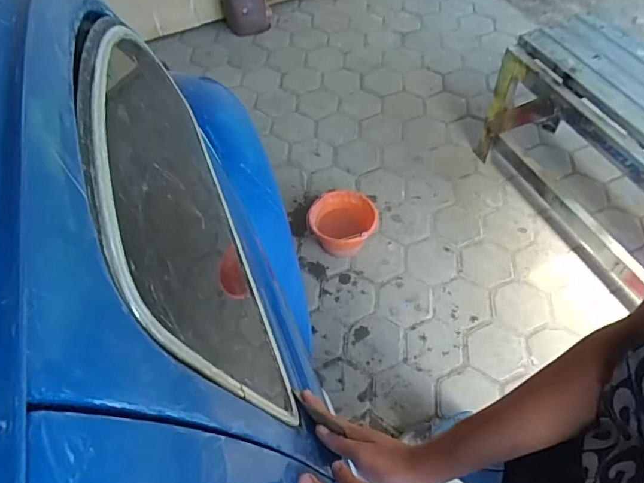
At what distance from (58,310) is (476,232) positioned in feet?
5.735

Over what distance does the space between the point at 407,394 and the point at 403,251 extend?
54.7cm

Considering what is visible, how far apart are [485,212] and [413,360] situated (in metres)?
0.695

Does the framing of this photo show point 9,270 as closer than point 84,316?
Yes

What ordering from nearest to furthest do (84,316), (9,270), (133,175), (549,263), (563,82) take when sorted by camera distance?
(9,270), (84,316), (133,175), (563,82), (549,263)

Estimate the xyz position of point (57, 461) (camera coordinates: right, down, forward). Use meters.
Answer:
(-0.094, 0.079, 0.168)

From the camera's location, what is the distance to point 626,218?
1.735 m

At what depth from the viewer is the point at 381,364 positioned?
4.991 feet

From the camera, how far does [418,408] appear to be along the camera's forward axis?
1.422 meters

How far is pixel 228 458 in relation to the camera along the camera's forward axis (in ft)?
0.860

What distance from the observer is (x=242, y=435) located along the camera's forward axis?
11.57 inches

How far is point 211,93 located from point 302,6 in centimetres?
168.8

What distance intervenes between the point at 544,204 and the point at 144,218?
173.6cm

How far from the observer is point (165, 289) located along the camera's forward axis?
34.3 cm

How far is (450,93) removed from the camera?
223.0 cm

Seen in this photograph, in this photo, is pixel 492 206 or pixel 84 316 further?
pixel 492 206

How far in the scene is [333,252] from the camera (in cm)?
177.6

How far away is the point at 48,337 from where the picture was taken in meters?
0.196

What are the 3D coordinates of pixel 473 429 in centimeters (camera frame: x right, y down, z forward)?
(15.3, 18.9, 45.9)

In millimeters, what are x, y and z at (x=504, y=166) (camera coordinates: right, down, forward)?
(723, -295, 1865)

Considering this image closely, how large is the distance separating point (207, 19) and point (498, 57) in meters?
1.454

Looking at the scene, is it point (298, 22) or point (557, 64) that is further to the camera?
point (298, 22)

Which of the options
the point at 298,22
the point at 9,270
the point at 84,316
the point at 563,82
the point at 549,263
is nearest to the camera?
the point at 9,270
